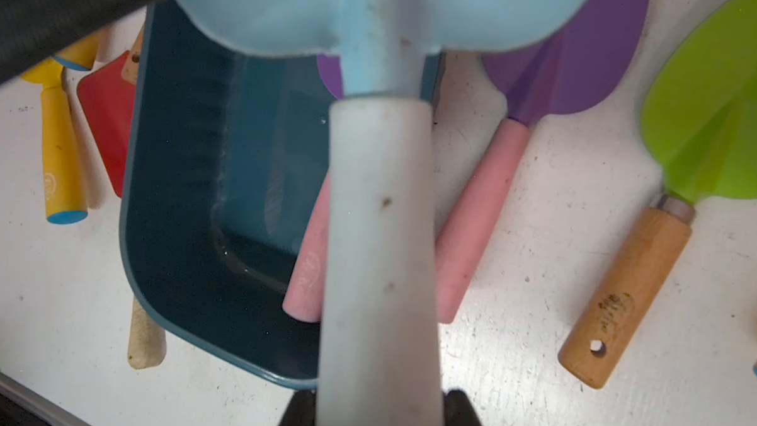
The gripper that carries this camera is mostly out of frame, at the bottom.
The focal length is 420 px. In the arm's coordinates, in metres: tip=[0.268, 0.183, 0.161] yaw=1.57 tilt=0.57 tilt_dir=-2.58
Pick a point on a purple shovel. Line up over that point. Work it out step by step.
Purple shovel: at (557, 76)
Where the gripper would land: (474, 284)
Error right in the picture ≈ 0.040 m
Error up in the picture ≈ 0.101 m
Picture right, in the arm's axes = (cos(yaw), sin(yaw)) = (cos(1.57), sin(1.57)) = (0.001, 1.000)
Picture up, in the arm's axes = (-sin(yaw), cos(yaw)) = (-1.000, 0.001)
Move = error right × picture right + error up × picture up = 0.040 × (0.001, 1.000) + 0.101 × (-1.000, 0.001) = (-0.101, 0.040) m
Goal = tip + move = (0.268, 0.183) + (-0.101, 0.040) = (0.167, 0.223) m
Length of the move = √((-0.101)² + 0.040²) = 0.109 m
Lined up before the move (within 0.02 m)? 0.109 ≥ 0.02, so no
